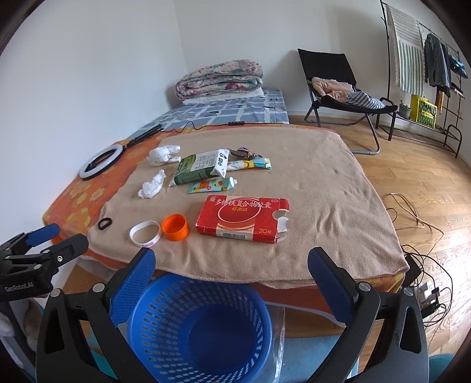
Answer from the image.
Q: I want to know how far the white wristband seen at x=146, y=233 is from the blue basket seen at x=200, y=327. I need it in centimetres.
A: Roughly 32.8 centimeters.
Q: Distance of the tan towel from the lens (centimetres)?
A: Roughly 36.8 centimeters.
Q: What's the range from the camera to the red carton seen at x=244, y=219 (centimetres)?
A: Roughly 29.1 centimeters.
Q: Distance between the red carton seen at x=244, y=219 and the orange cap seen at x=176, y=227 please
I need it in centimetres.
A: Roughly 12.8 centimeters.
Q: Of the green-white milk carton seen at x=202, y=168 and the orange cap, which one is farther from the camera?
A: The green-white milk carton.
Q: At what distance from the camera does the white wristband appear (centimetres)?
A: Roughly 32.0 centimeters.
